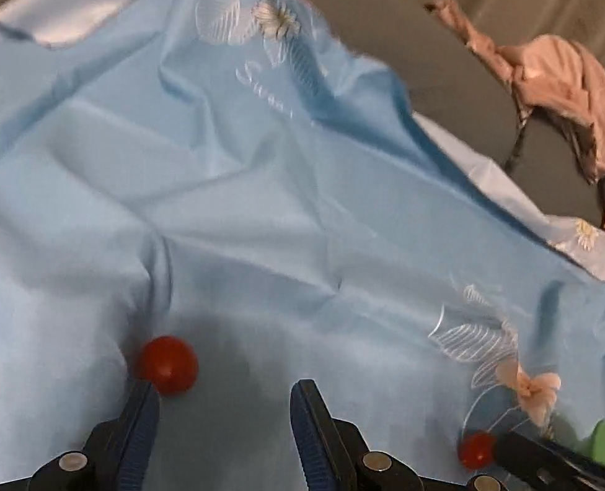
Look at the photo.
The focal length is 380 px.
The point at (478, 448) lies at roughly 21 cm from the camera.
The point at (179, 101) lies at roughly 31 cm from the camera.
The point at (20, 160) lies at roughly 18 cm from the camera.
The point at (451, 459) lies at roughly 22 cm from the camera.
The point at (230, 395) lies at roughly 18 cm from the camera.
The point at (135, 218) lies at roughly 18 cm from the camera.
